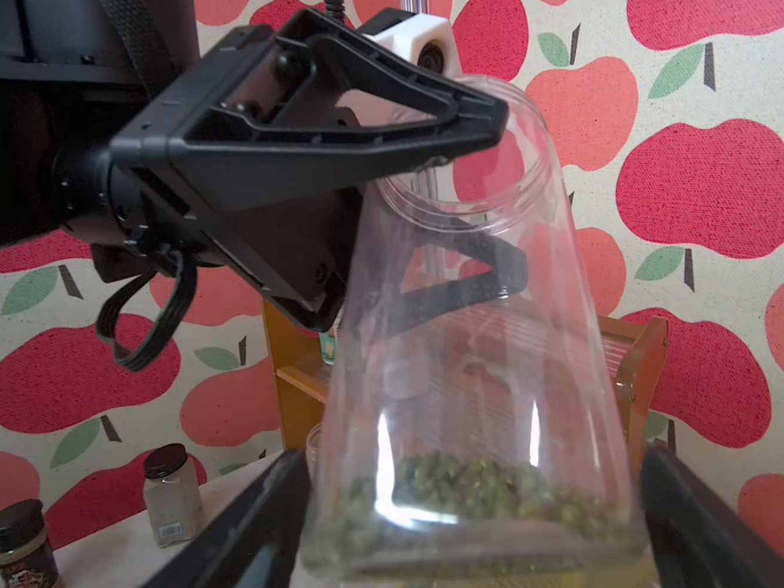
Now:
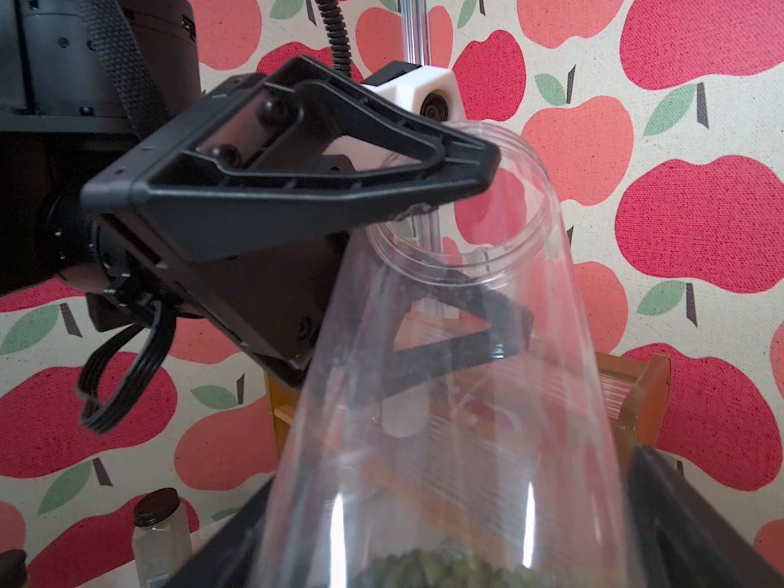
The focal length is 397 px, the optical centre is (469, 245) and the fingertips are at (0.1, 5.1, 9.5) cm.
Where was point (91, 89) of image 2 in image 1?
[91, 37]
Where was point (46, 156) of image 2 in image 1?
[45, 106]
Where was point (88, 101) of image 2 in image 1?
[88, 50]
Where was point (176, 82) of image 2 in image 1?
[177, 32]
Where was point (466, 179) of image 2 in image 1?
[479, 134]
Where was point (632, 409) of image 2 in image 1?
[629, 368]
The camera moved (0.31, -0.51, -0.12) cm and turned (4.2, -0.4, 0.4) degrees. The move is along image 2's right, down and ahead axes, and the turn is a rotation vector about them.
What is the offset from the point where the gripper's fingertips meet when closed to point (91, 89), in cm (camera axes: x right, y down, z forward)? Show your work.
Same point in image 1: (91, 37)
Lens distortion: small, but non-square pixels can throw off triangulation
Depth by eye ≈ 13.5 cm
Right of the camera ≈ -12.9 cm
Down from the camera ≈ -5.0 cm
From the fingertips = (right, down, depth) − fingertips = (-12.9, -5.0, 13.5) − (0.1, 5.1, 9.5) = (-13.0, -10.1, 4.0) cm
Between the fingers? no
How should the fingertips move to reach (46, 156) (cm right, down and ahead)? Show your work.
Same point in image 1: (45, 106)
Lens distortion: small, but non-square pixels can throw off triangulation
Depth by eye ≈ 14.3 cm
Right of the camera ≈ -15.3 cm
Down from the camera ≈ -3.0 cm
From the fingertips = (right, down, depth) − fingertips = (-15.3, -3.0, 14.3) − (0.1, 5.1, 9.5) = (-15.4, -8.1, 4.8) cm
Between the fingers? no
